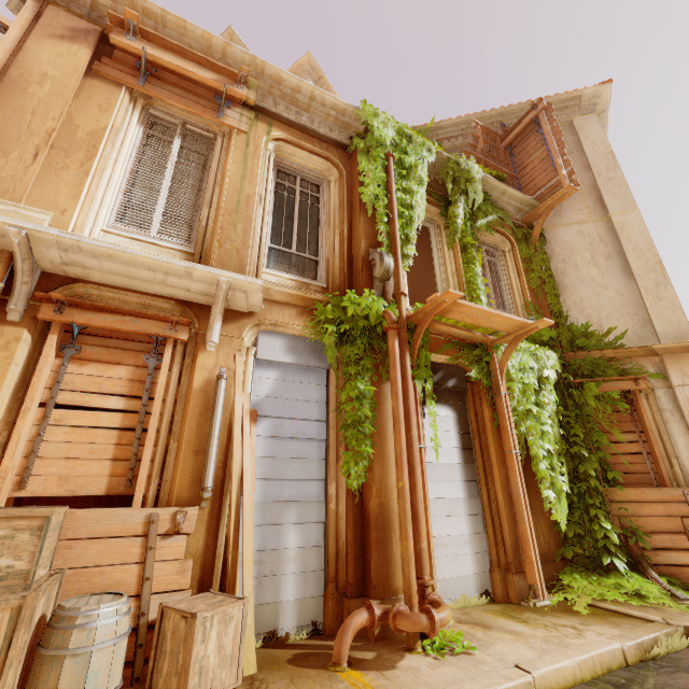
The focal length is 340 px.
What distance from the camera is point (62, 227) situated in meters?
4.37

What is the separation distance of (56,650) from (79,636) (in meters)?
0.13

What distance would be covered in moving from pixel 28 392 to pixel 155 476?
5.14 feet

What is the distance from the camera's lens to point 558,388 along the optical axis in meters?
7.59

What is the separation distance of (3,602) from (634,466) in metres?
9.68

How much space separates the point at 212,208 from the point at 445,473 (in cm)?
588

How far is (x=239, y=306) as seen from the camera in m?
4.89

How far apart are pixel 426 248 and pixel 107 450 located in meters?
9.35

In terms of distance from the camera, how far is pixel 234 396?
14.8ft

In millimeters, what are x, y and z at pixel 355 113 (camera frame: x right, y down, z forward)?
(236, -4831, 7207)

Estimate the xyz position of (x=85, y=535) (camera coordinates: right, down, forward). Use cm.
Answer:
(-254, 187, 337)

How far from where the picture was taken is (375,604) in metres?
3.77

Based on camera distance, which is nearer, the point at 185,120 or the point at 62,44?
the point at 62,44

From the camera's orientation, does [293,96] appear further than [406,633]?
Yes

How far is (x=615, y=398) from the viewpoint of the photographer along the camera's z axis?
7.73m

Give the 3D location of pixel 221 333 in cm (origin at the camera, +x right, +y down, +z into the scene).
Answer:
(-171, -16, 477)

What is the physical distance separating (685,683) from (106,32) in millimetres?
11337

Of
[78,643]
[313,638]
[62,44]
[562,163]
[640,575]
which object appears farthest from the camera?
[562,163]

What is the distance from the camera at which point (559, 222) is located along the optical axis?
31.8ft

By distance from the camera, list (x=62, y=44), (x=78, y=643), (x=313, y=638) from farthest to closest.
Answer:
(x=62, y=44), (x=313, y=638), (x=78, y=643)

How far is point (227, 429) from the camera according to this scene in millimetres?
4371

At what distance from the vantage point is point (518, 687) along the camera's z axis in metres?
3.12
